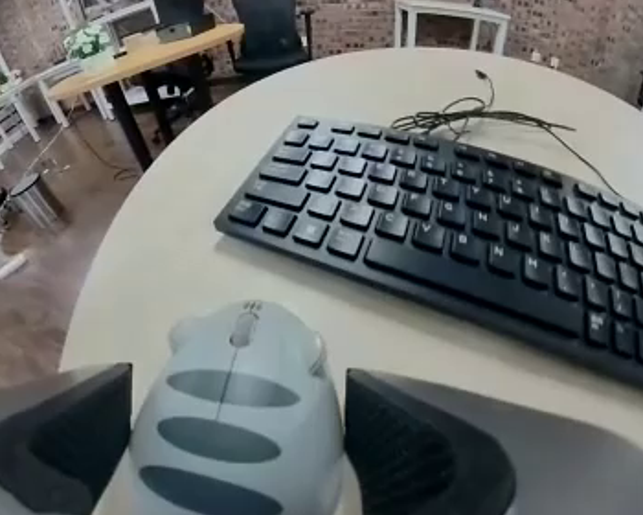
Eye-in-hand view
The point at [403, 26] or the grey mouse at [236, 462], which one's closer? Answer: grey mouse at [236, 462]
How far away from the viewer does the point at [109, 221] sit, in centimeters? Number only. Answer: 116.8
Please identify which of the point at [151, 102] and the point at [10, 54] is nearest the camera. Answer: point at [151, 102]
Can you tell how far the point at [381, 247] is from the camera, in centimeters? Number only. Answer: 13.5
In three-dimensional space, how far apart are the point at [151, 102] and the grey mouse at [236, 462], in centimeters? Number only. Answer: 170.4
